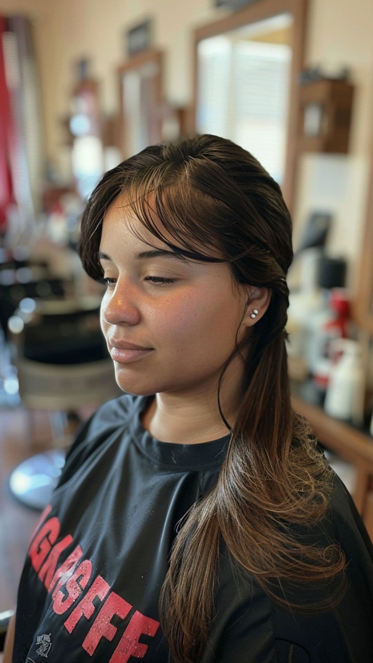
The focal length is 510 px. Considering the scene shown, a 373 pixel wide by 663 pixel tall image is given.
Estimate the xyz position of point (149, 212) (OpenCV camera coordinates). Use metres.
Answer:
(-0.05, -0.15, 0.65)

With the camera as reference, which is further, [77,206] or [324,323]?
[77,206]

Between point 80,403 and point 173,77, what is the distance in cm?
182

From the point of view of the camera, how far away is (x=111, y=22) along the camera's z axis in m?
3.37

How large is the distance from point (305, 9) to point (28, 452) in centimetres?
221

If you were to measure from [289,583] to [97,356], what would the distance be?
164cm

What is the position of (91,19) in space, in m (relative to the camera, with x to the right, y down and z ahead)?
(-0.68, -2.24, 3.69)

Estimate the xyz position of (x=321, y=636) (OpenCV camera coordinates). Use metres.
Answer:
(0.15, 0.35, 0.59)

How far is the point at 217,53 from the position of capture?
2.25m

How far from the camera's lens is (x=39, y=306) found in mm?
2217

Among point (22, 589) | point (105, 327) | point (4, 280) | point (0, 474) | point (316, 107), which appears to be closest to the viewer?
point (105, 327)

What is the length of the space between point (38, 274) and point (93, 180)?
0.93 meters

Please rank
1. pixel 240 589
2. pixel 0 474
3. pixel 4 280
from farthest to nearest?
pixel 4 280 → pixel 0 474 → pixel 240 589

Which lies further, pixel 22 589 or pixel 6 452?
pixel 6 452

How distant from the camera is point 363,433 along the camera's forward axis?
1428mm

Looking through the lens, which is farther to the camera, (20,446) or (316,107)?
(20,446)

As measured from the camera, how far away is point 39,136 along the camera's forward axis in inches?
200

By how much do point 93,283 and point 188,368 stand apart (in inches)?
115

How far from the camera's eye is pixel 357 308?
158 cm

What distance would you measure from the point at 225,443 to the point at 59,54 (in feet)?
15.5

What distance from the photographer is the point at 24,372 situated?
2018 mm

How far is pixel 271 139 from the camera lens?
200 cm

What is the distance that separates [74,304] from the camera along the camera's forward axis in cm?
228
